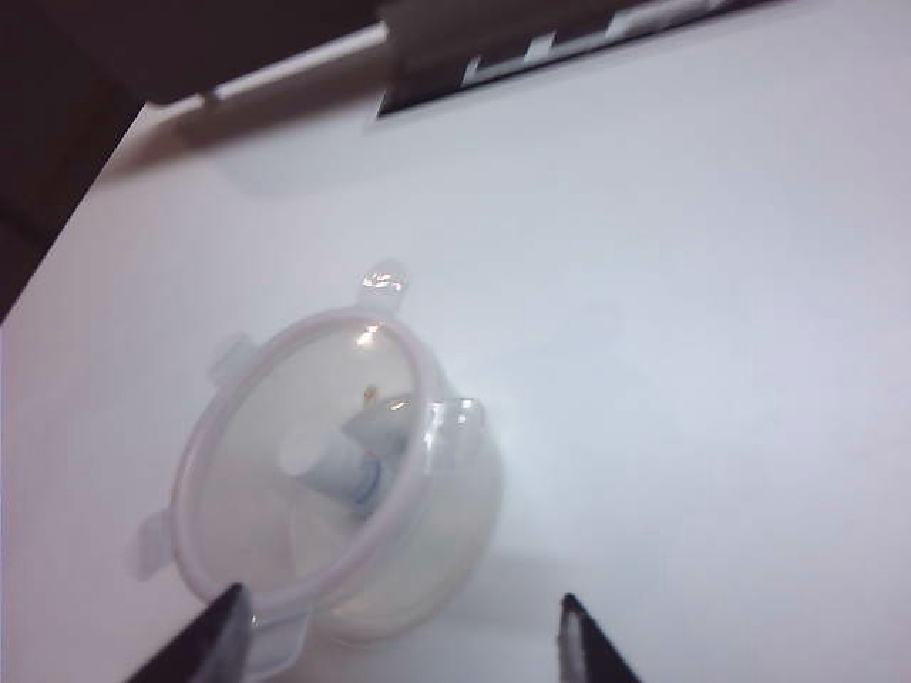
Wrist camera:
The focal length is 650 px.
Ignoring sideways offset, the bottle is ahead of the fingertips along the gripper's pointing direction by 19.3 cm.
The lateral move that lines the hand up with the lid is 10.3 cm to the left.
